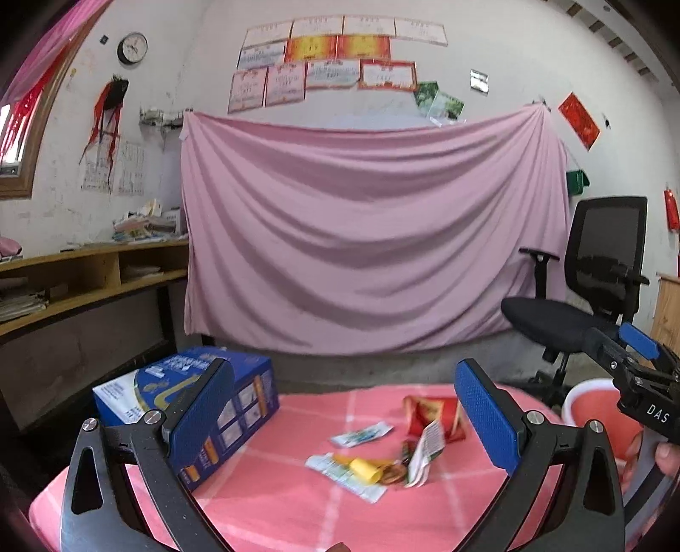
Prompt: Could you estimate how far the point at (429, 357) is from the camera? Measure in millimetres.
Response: The depth is 1129 mm.

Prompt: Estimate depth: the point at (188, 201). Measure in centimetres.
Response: I'd say 93.2 cm.

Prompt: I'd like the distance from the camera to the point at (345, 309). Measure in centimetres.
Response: I'd say 102.4 cm.

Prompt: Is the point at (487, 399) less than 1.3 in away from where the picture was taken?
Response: no

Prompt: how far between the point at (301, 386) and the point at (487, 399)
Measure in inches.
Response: Looks like 47.4 in.

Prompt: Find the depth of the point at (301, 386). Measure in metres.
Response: 1.169 m.

